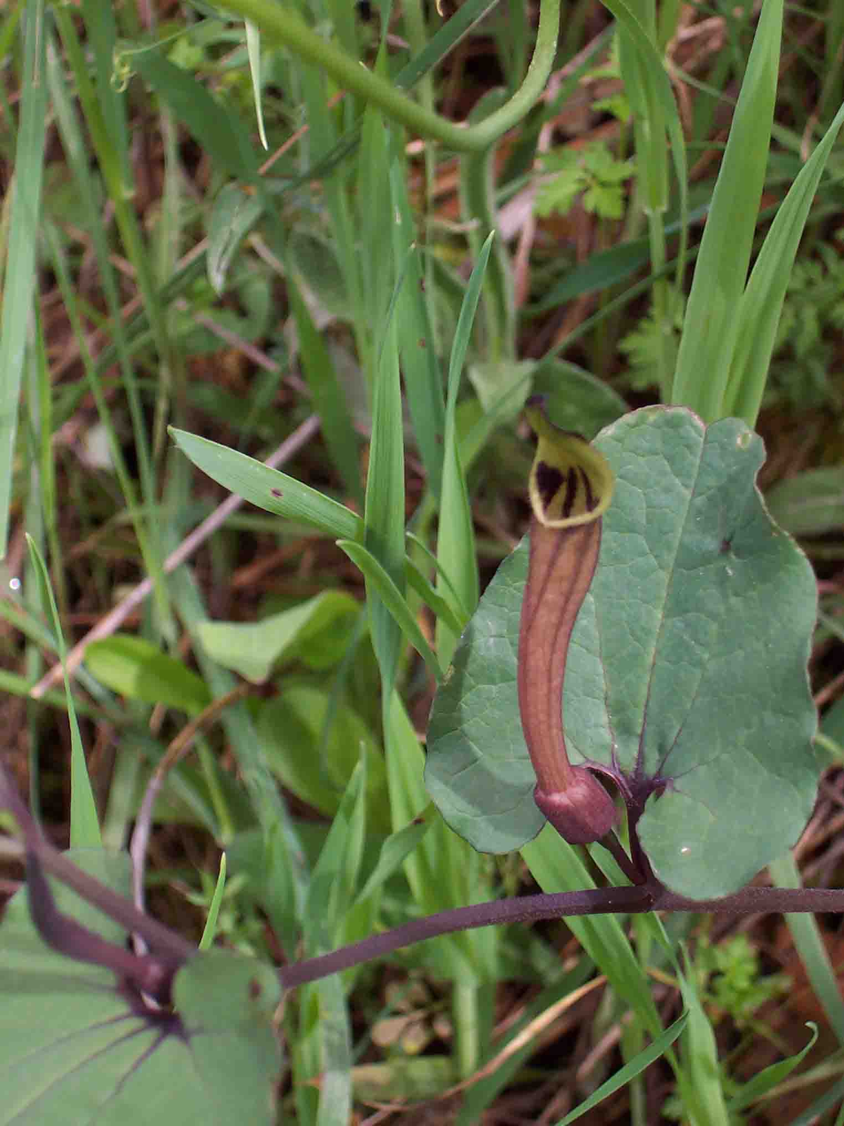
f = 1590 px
Operator: What's the as-the-crow-flies distance from the broad green leaf in background at pixel column 655, row 668 to pixel column 722, row 330 (inches)?
Robot: Straight line: 1.7 inches.
Operator: What's the distance from my viewpoint to the narrow green grass blade at pixel column 386, row 499 (inches)?
Robot: 7.1 inches from the camera.
Operator: Is pixel column 485, row 648 nearer the camera than pixel column 349, row 727, or is it the reverse?
Robot: Pixel column 485, row 648 is nearer.
Operator: Check which of the grass blade at pixel column 269, row 487 and the curved flower tube is farther from the camera.
Robot: It would be the grass blade.
